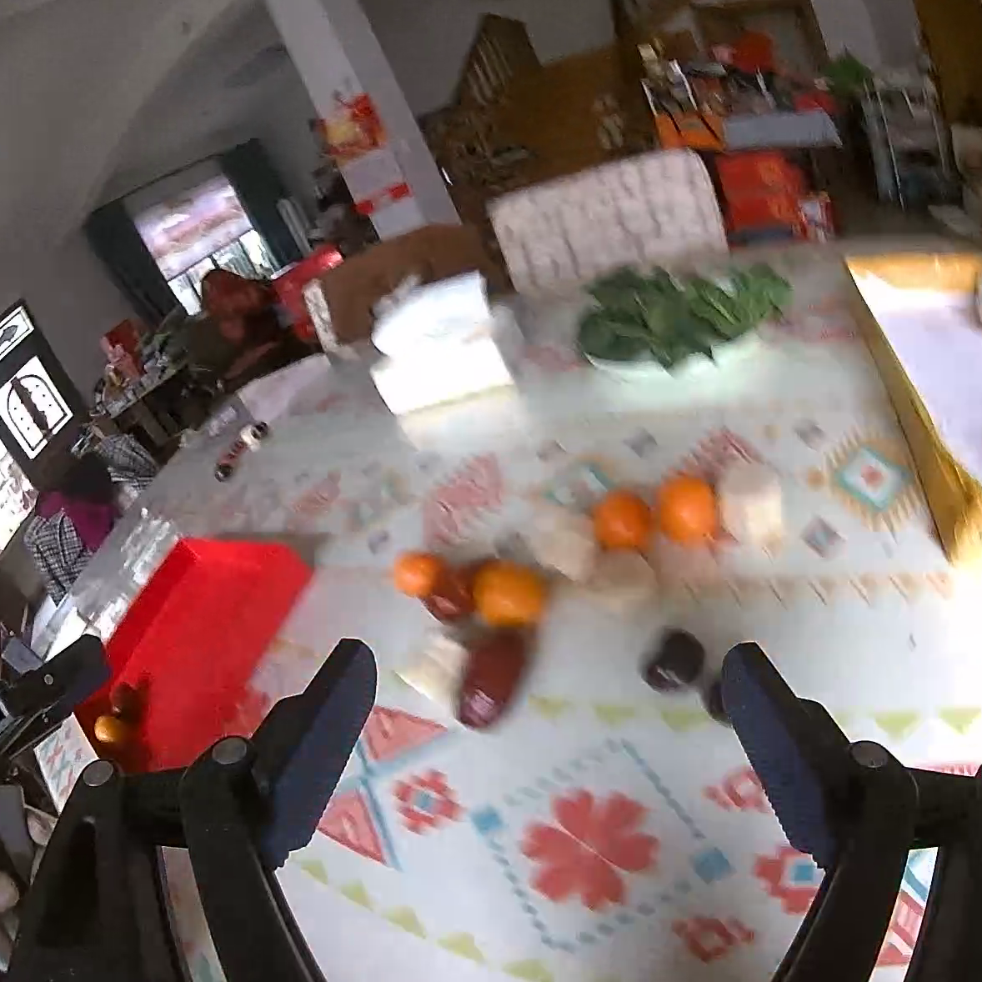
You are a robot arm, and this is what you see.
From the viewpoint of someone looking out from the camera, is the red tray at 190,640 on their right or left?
left

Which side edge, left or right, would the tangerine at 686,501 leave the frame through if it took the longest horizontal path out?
left

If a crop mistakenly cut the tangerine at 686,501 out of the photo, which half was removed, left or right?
right

